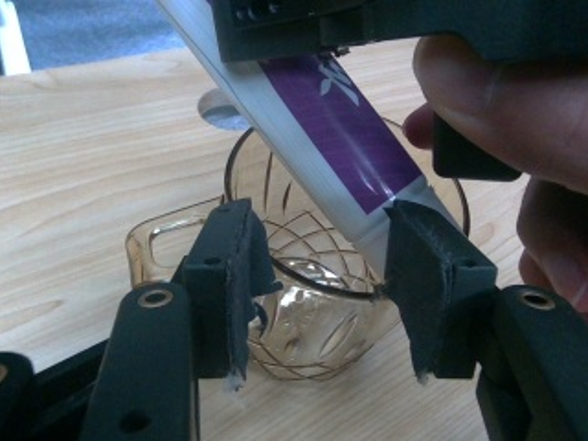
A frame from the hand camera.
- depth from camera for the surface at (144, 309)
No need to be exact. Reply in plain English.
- The surface at (144, 309) lies at roughly 7 centimeters from the camera.
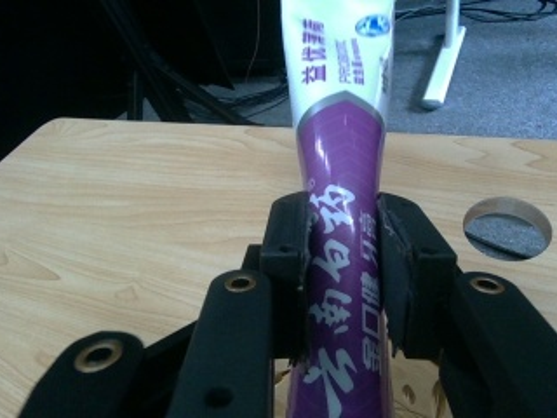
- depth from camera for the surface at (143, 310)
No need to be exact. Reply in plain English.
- The surface at (143, 310) lies at roughly 27 centimeters from the camera.
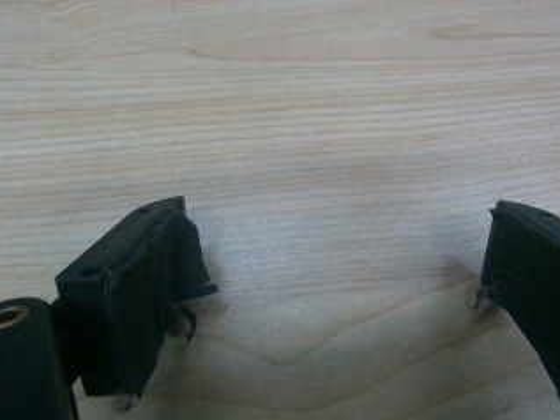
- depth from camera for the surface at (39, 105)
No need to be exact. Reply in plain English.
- The surface at (39, 105) lies at roughly 13 centimeters from the camera.
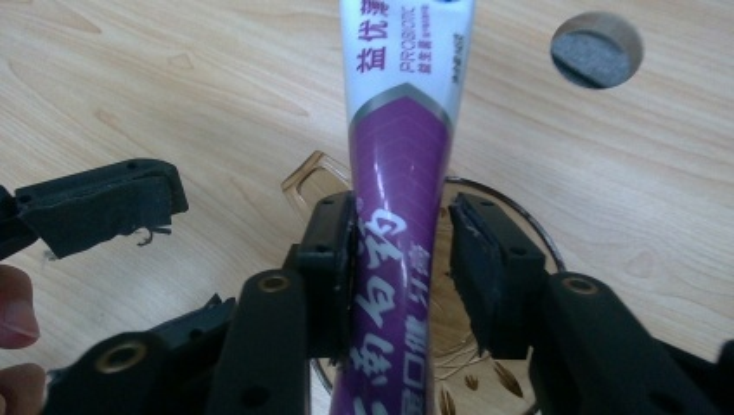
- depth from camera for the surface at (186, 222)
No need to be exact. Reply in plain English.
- The surface at (186, 222) lies at roughly 24 centimeters from the camera.
